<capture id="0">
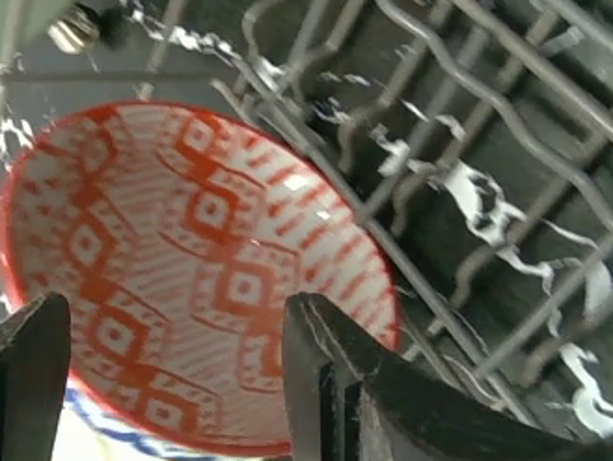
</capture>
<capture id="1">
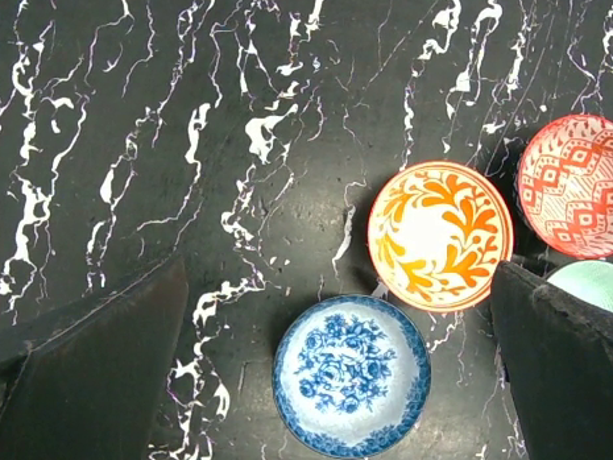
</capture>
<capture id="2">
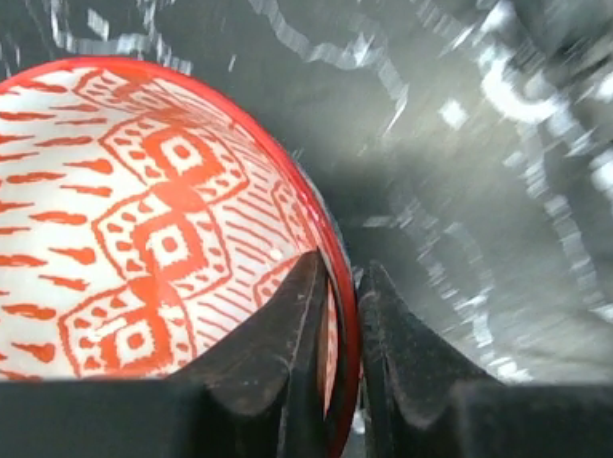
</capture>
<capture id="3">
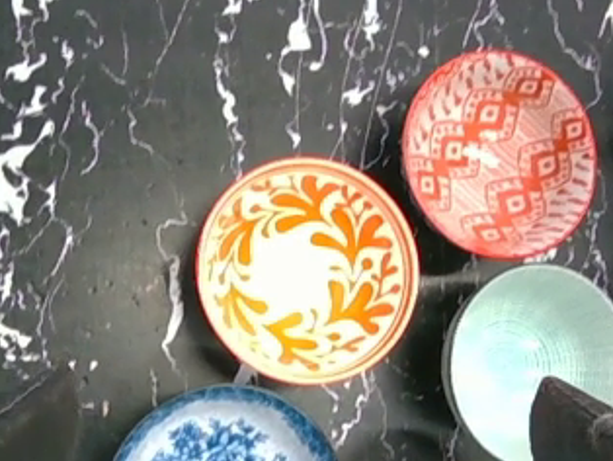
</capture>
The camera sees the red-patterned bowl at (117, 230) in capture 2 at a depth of seventeen centimetres.
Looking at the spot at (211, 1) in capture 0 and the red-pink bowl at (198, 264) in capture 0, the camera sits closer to the red-pink bowl at (198, 264) in capture 0.
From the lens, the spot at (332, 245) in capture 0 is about twenty-three centimetres away.
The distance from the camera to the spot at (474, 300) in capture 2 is twenty-three centimetres.
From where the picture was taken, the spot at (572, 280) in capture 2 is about twenty-two centimetres away.
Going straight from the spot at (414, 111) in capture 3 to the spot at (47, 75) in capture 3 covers twenty centimetres.
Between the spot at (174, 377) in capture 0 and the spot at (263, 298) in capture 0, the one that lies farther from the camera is the spot at (263, 298) in capture 0.
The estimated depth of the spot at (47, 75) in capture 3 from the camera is forty-three centimetres.
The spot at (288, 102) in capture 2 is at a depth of twenty-three centimetres.
